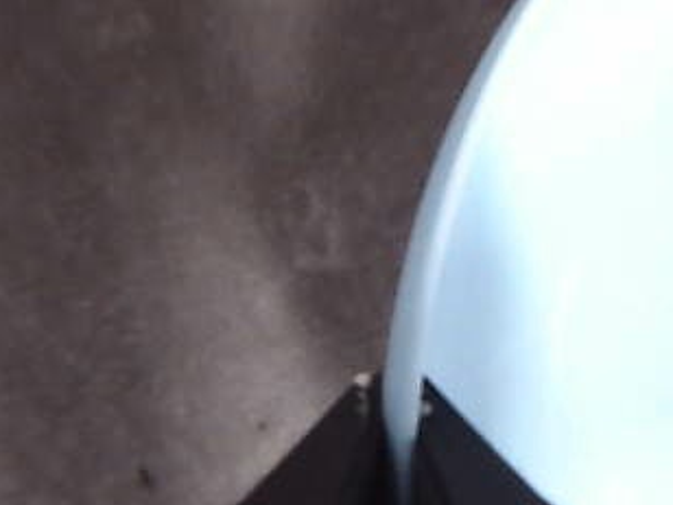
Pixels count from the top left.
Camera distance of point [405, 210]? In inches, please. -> Point [405, 210] is at a depth of 10.1 in.
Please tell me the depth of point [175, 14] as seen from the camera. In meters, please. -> The range from the camera to point [175, 14] is 0.255 m.
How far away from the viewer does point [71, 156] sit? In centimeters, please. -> From where the picture was taken, point [71, 156] is about 24.6 cm away.
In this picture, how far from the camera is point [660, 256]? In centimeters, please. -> From the lens, point [660, 256] is about 17.4 cm away.
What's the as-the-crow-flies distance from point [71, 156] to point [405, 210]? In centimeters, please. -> A straight line from point [71, 156] to point [405, 210] would be 8.4 cm long.
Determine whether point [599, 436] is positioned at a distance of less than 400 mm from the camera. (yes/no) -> yes
